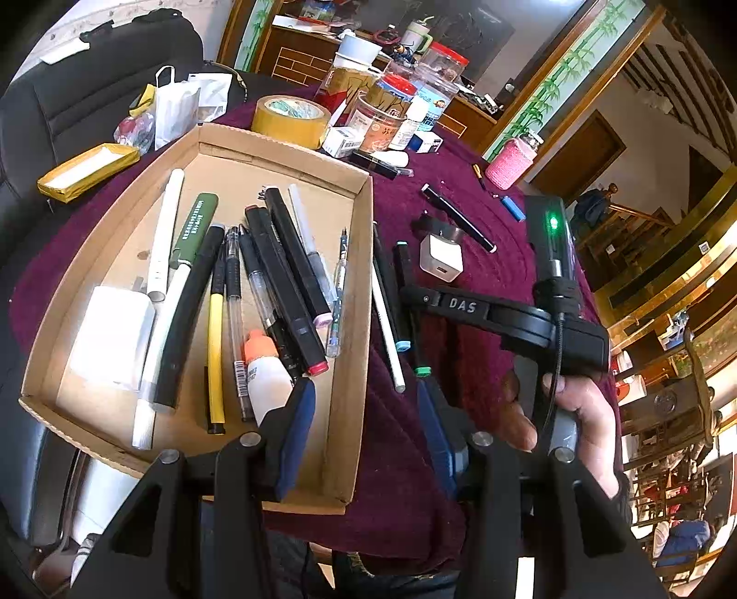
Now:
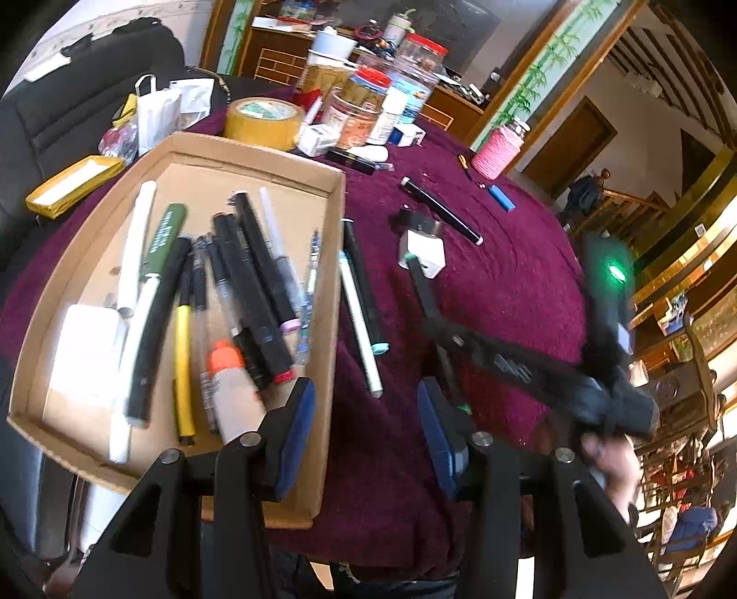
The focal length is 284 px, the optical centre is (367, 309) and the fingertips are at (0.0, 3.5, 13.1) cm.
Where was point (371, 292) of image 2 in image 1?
[394, 292]
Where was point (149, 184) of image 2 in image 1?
[178, 172]
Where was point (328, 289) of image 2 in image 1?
[358, 286]
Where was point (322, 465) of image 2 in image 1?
[357, 453]
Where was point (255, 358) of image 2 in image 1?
[290, 349]
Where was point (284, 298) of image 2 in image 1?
[317, 292]
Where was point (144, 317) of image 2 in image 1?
[175, 303]
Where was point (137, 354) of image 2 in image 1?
[166, 339]
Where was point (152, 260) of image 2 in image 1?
[184, 246]
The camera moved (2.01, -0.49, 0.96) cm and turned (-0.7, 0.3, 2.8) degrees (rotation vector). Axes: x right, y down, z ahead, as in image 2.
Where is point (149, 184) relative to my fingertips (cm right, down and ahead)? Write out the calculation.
Same point in image 1: (178, 172)
Lens distortion: too large to triangulate
Depth ≈ 18.9 cm
Right of the camera ≈ -20.6 cm
Down from the camera ≈ -11.8 cm
From the fingertips = (right, down, depth) − fingertips = (-20.6, -11.8, 18.9) − (0.0, 3.5, 13.1) = (-20.6, -15.3, 5.8) cm
If I closed now, would that point be between the fingertips? no
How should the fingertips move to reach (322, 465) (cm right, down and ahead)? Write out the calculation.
Same point in image 1: (357, 453)
Lens distortion: too large to triangulate
Depth ≈ 12.7 cm
Right of the camera ≈ -2.3 cm
Down from the camera ≈ 7.9 cm
From the fingertips = (right, down, depth) − fingertips = (-2.3, 7.9, 12.7) − (0.0, 3.5, 13.1) = (-2.3, 4.4, -0.4) cm
If I closed now, would that point be between the fingertips? no
